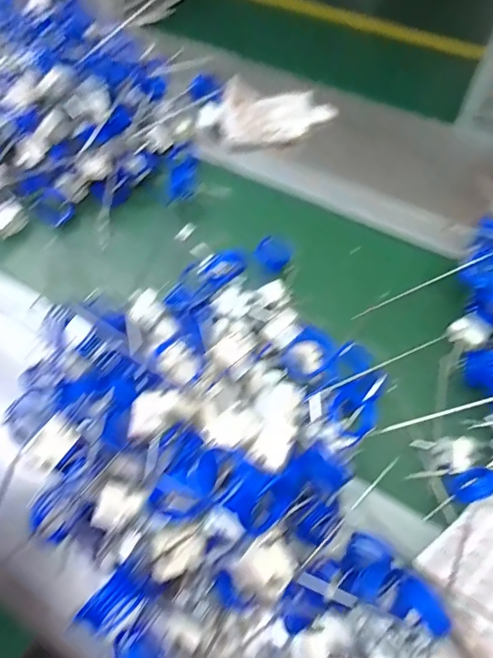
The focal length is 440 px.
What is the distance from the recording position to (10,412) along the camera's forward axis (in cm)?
46.3

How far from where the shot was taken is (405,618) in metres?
0.363

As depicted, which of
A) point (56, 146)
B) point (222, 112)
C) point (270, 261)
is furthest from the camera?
point (222, 112)

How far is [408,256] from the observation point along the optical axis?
600 mm

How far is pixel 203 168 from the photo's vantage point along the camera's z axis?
0.666m

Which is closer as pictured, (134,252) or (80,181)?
(80,181)

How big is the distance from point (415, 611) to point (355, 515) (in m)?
0.092

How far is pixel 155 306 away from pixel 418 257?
0.355 meters

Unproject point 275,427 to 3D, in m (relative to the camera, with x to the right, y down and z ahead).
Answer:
(0.023, 0.080, 0.358)

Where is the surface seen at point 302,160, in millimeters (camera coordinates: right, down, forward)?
(98, -297, 777)

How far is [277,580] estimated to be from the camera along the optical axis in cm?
30.8

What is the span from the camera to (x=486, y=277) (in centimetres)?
51.4

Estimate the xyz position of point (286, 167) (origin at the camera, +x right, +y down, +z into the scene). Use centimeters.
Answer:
(6.9, -28.1, 76.9)

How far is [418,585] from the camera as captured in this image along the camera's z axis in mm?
369

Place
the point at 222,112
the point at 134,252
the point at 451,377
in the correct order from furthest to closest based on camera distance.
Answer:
the point at 134,252, the point at 222,112, the point at 451,377

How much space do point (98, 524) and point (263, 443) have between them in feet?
0.509

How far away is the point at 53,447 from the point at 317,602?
251 millimetres

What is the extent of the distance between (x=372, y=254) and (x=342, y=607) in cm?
42.7

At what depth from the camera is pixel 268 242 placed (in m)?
0.571

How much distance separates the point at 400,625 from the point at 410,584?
0.107 ft

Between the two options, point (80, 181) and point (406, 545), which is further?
point (80, 181)

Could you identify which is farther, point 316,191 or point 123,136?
point 316,191

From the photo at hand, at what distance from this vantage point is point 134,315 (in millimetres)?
492
